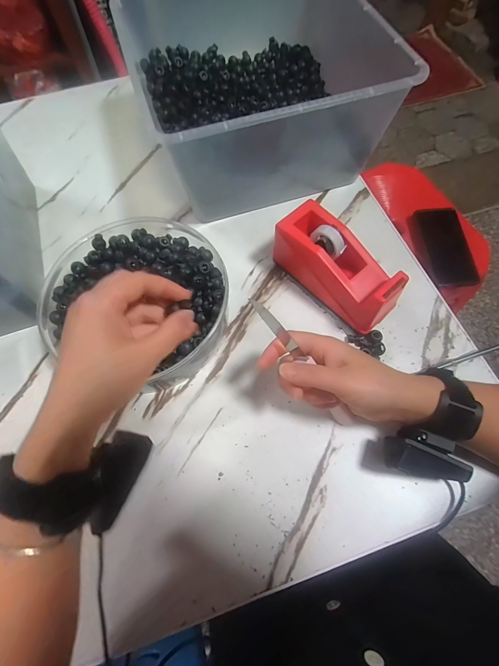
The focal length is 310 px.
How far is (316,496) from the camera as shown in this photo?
296 mm

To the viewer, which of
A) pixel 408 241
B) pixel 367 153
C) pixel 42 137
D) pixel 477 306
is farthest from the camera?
pixel 477 306

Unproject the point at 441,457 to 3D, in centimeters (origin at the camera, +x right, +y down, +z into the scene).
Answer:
(16.7, 10.8, 26.7)

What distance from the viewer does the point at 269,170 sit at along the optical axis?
421mm

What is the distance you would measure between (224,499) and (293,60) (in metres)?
0.620

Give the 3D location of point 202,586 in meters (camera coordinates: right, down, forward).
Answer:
(-0.041, 0.224, 0.272)

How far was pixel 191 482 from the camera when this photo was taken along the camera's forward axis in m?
0.305

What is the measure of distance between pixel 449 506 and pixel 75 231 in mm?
552

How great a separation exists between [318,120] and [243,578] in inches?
20.06

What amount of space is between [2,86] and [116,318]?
1444 mm

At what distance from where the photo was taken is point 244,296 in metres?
0.386

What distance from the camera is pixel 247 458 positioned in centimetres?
31.1

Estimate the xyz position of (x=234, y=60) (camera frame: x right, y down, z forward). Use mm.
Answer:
(-23, -413, 468)

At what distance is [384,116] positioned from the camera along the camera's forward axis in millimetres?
365

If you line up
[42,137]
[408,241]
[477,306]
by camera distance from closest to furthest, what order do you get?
[42,137] < [408,241] < [477,306]

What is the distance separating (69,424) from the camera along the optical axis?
18.1cm

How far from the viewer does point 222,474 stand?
307 millimetres

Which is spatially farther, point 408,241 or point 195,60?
point 408,241

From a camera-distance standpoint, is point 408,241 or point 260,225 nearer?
point 260,225

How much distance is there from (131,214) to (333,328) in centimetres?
32.6

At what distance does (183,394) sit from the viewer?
0.341 metres

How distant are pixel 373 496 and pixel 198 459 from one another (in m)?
0.173

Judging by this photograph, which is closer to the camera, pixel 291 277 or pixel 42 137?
pixel 291 277
